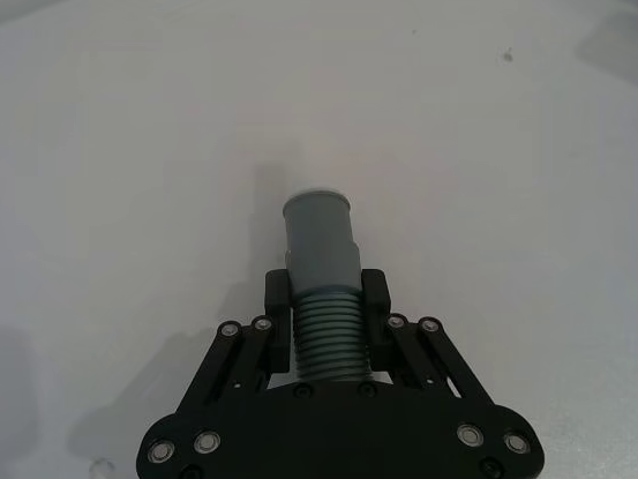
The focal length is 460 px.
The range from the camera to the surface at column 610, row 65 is 25.4 cm.
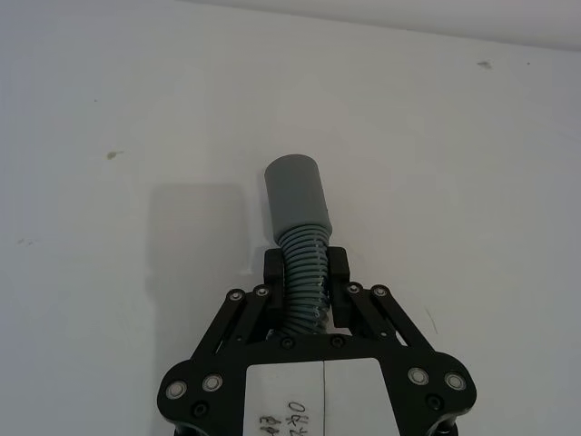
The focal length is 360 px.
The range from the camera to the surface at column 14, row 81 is 19.4 cm.
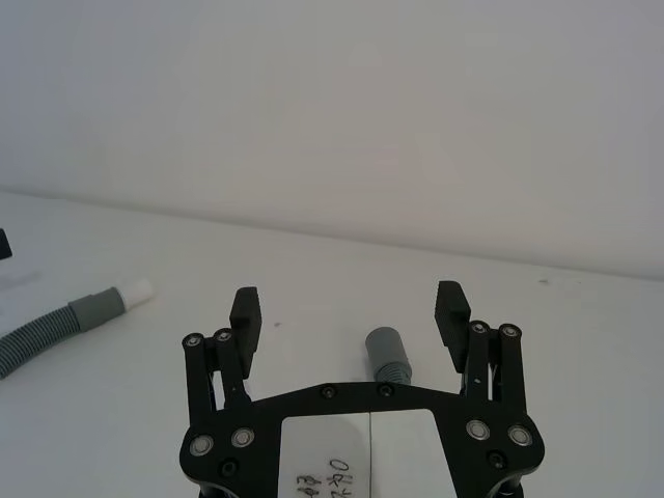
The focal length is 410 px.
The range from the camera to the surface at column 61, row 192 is 52.3 cm.
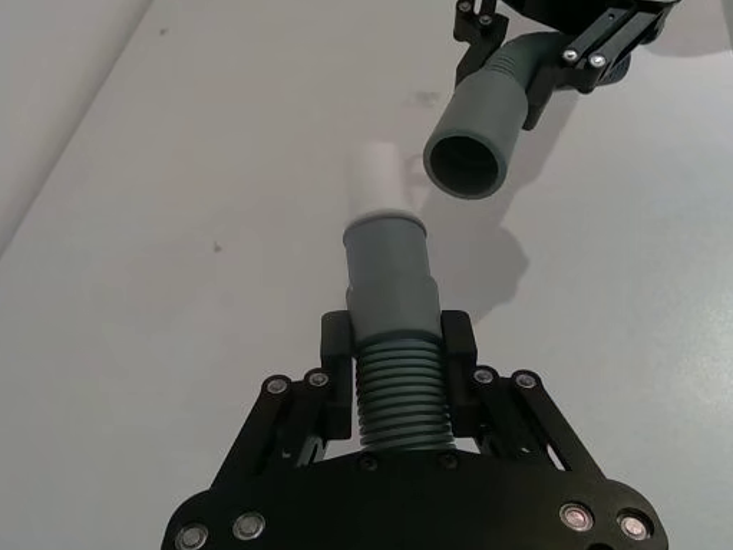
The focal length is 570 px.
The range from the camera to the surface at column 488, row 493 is 10.2 cm.
